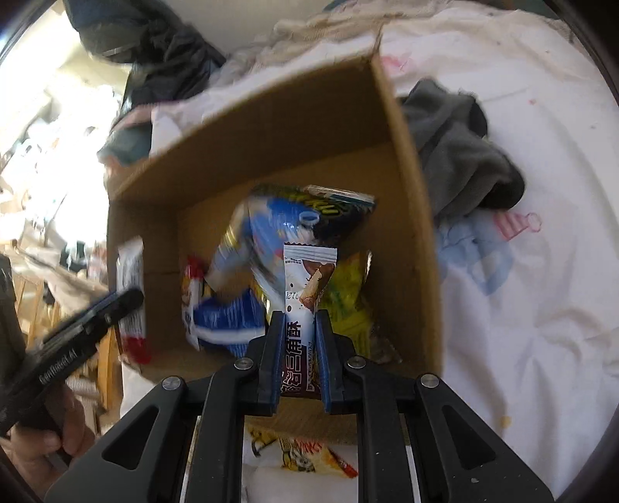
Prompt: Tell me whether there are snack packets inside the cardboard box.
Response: Yes, there are.

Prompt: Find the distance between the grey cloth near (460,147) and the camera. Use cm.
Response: 14.1 cm

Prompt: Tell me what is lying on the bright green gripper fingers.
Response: The gripper fingers are black, not green.

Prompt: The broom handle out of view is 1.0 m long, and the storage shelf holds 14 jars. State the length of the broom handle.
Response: The broom handle is 1.0 m long.

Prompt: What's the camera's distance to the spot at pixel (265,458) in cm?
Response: 12.2 cm

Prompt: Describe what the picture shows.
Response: A black gripper holds a brown and white snack packet over an open cardboard box containing other colourful packets, with a white printed sheet and a dark grey cloth beside it.

